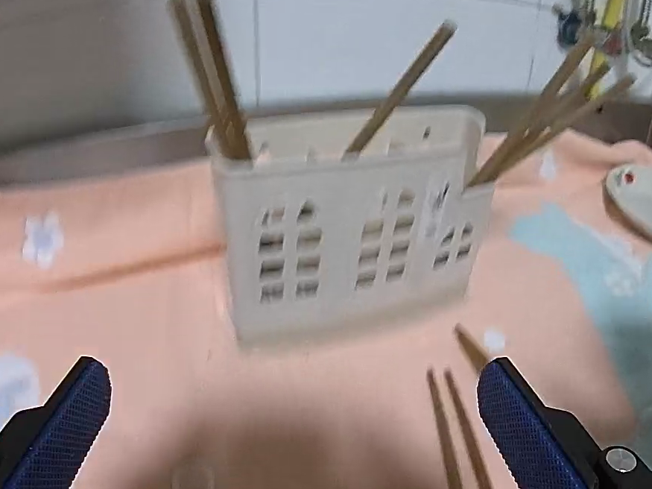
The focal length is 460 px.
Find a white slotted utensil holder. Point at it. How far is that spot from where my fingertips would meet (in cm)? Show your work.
Where the fingertips would meet: at (292, 352), depth: about 13.1 cm
White slotted utensil holder: at (332, 239), depth: about 26.8 cm
Forward = object depth - fingertip depth = 26.8 - 13.1 = 13.7 cm
Right of the fingertips: about 2.3 cm
Down from the fingertips: about -3.1 cm
Straight-line distance = sqrt(forward^2 + right^2 + down^2) = sqrt(13.7^2 + 2.3^2 + (-3.1)^2) = 14.2 cm
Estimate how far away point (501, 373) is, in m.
0.096
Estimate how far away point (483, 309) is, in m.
0.344
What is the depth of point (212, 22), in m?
0.164
